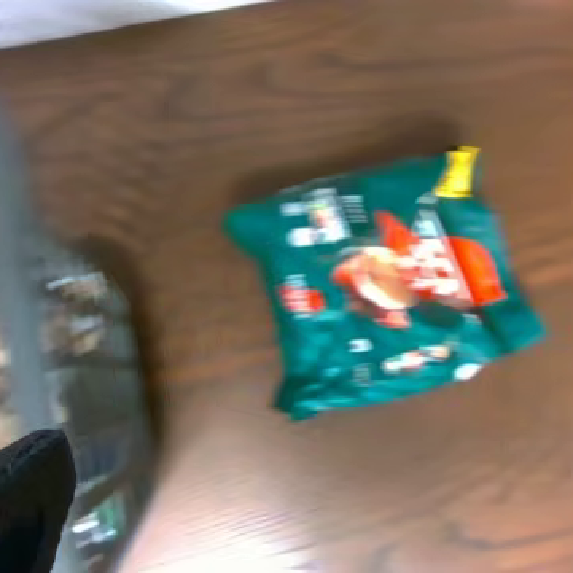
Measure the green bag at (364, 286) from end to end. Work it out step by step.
Real size ≈ 21.2 cm
Endpoints: (275, 312), (505, 248)
Size in the image = √((505 - 275)² + (312 - 248)²) = 239 px
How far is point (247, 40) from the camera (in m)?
0.52
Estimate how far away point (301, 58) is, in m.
0.52
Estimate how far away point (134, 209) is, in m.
0.48
